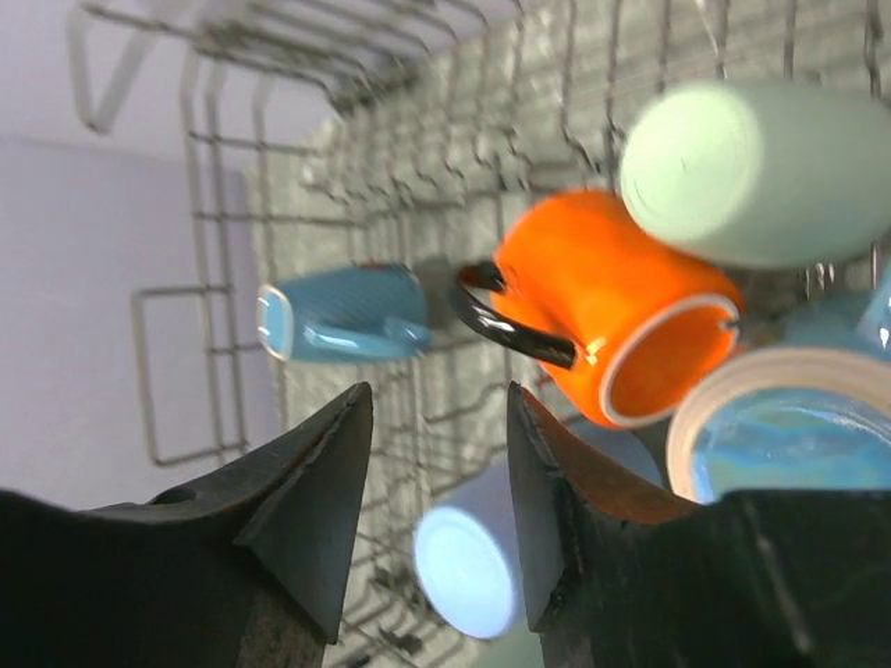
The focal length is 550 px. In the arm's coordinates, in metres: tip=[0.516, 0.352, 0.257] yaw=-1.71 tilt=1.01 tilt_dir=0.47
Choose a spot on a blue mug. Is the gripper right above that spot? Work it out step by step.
Blue mug: at (341, 317)
Where the gripper would land: (602, 359)
Gap right in the picture ≈ -0.212 m
Gap up in the picture ≈ 0.004 m
Picture right, in the arm's axes = (cos(yaw), sin(yaw)) = (cos(-1.71), sin(-1.71)) = (-0.139, -0.990)
Picture up, in the arm's axes = (-sin(yaw), cos(yaw)) = (0.990, -0.139)
Move = gap right · picture right + gap up · picture up = -0.212 · (-0.139, -0.990) + 0.004 · (0.990, -0.139) = (0.033, 0.209) m
Goal = tip + move = (0.516, 0.352) + (0.033, 0.209) = (0.549, 0.561) m
Length of the move = √(0.033² + 0.209²) = 0.212 m
Lined up (within 0.02 m)? 0.212 ≥ 0.02, so no
